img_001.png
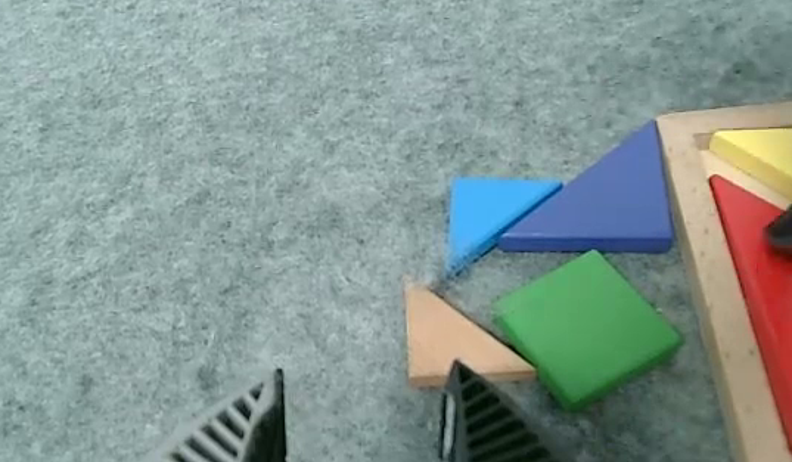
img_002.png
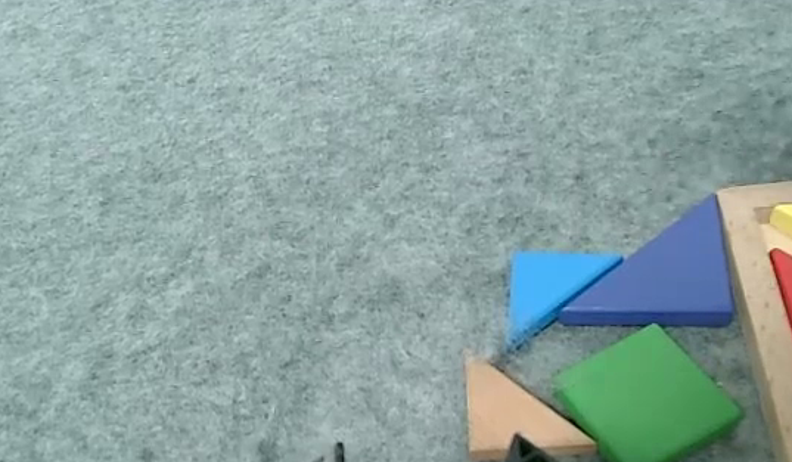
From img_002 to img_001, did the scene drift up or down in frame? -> up
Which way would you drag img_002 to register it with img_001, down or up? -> up
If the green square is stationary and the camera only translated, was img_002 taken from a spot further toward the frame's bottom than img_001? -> no
